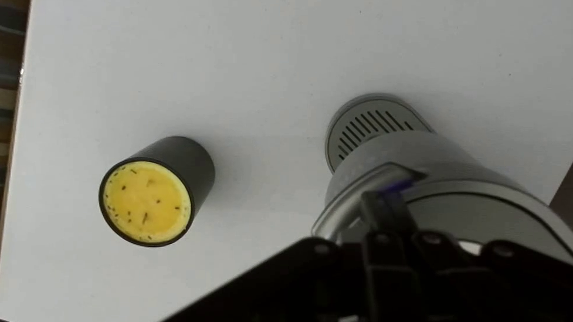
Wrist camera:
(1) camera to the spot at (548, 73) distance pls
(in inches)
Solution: about 17.4 in
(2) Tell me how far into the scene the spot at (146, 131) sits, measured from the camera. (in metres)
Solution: about 0.495 m
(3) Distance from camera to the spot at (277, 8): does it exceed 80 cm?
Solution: no
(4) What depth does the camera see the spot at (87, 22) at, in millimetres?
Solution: about 467 mm
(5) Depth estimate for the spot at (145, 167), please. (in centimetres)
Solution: about 40.0 cm
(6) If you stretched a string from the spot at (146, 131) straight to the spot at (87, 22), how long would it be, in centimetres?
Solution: about 12.6 cm
